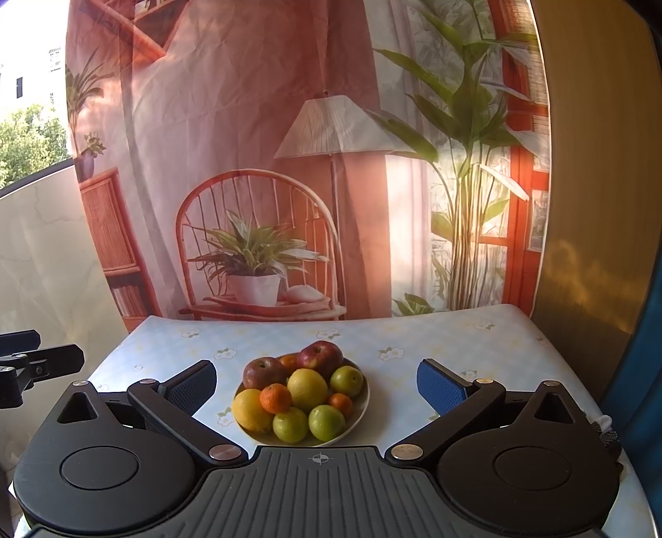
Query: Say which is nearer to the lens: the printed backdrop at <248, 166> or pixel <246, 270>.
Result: The printed backdrop at <248, 166>.
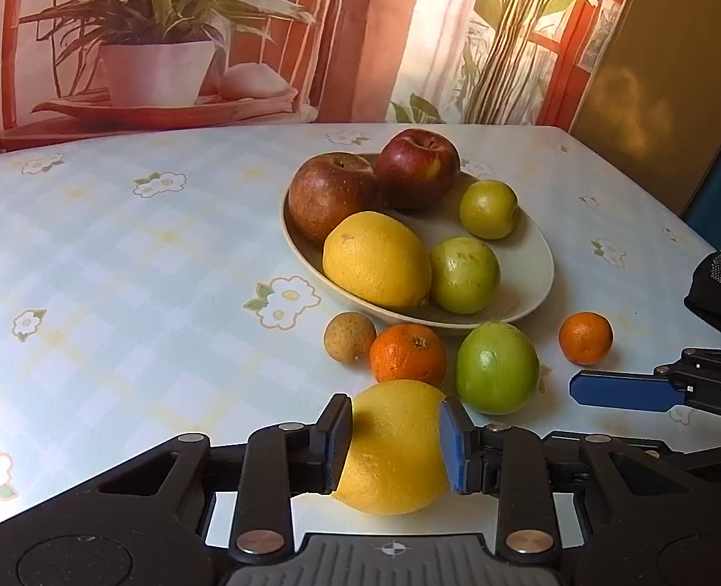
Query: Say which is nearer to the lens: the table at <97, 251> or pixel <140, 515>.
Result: Pixel <140, 515>.
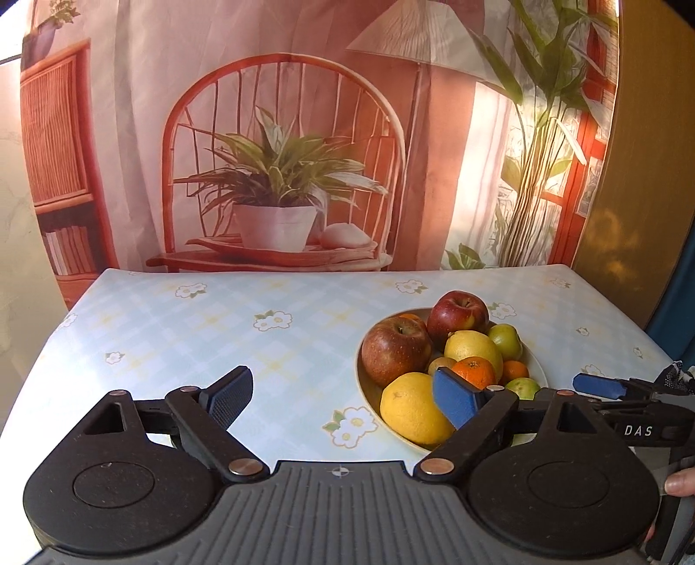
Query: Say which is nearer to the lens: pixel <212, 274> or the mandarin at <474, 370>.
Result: The mandarin at <474, 370>.
